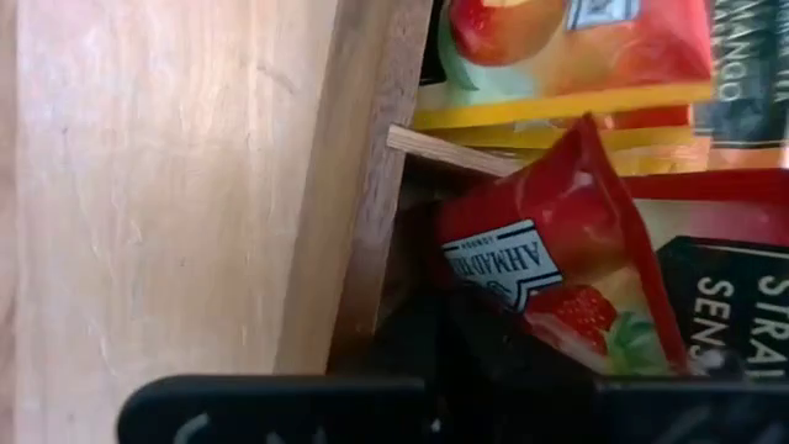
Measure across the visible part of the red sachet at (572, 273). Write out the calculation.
Real size ≈ 3.0 cm
Edge pixels: (504, 306), (647, 237)
Size in the image = √((647 - 504)² + (306 - 237)²) = 159 px
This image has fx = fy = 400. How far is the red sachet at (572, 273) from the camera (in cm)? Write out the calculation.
Distance from the camera = focal length × real size / size in the image = 400 × 3.0 / 159 = 7.5 cm
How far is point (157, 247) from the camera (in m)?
0.098
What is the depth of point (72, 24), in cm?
8.8
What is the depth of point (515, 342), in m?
0.069
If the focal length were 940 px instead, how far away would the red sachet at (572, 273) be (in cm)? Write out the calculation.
Distance from the camera = focal length × real size / size in the image = 940 × 3.0 / 159 = 17.7 cm
